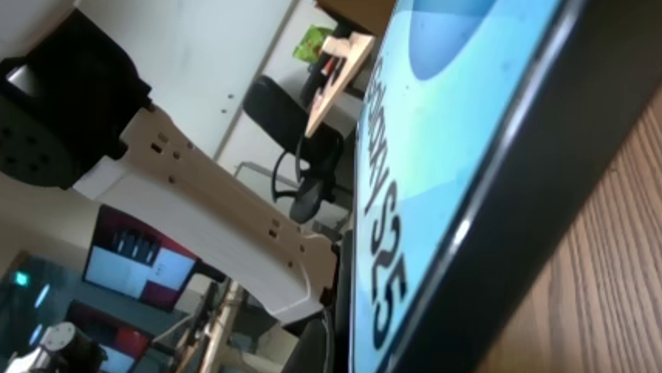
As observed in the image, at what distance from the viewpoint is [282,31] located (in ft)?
9.599

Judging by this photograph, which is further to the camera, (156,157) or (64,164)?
(156,157)

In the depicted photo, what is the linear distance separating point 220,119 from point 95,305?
1346mm

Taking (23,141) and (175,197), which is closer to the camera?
(23,141)

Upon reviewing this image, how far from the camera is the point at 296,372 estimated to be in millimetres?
72

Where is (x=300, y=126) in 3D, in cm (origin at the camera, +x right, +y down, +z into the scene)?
(-15.9, -32.8, 270.3)

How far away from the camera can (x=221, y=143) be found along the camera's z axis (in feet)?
11.075

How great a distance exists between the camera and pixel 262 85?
9.127 feet

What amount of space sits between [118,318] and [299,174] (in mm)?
1155

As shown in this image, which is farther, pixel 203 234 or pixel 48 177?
pixel 203 234

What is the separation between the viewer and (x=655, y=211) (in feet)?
1.100

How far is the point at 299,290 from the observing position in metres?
0.401

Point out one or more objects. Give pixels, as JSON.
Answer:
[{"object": "phone screen", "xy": [481, 84]}]

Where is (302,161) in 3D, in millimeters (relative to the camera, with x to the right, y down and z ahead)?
(-153, -139, 2753)

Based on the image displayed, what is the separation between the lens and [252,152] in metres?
3.379

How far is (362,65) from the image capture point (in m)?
2.120

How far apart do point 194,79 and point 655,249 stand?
3129 millimetres

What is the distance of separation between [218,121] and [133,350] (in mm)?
1467
